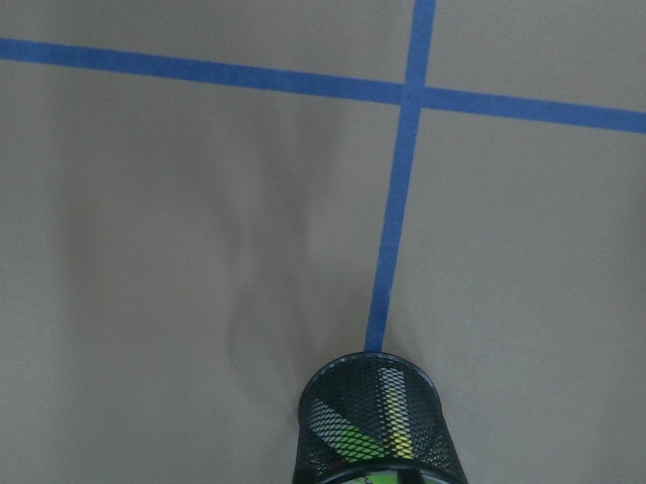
> i need the depth for the surface at column 225, row 132
0.236 m
> I'd like the distance from the camera to the cup at column 378, row 422.
0.220 m
> how far away is the cup at column 378, row 422 from the surface at column 608, row 62
0.204 m
> Checking: how far is the surface at column 266, row 284 from the surface at column 342, row 334?
0.050 m
> Along the viewing direction, how far away is the surface at column 266, row 284?
0.255 m
> Could you work out the distance between the surface at column 596, row 127 and the surface at column 116, row 164?
0.242 m
> Which one's further back, the surface at column 608, row 62 or the surface at column 154, row 312?
the surface at column 154, row 312
> Find the depth of the surface at column 596, row 127.
0.230 m
